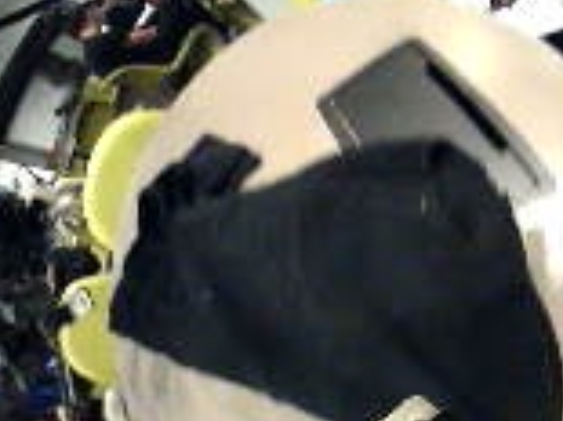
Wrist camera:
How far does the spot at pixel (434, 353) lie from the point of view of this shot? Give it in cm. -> About 15.0cm.
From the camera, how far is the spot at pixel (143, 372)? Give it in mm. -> About 466mm.
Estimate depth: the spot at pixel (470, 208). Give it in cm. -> About 16.4cm.
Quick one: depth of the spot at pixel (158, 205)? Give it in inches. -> About 15.8in.
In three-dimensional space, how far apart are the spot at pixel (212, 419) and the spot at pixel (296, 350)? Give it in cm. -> About 21.4cm.
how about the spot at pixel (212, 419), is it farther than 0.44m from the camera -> No.
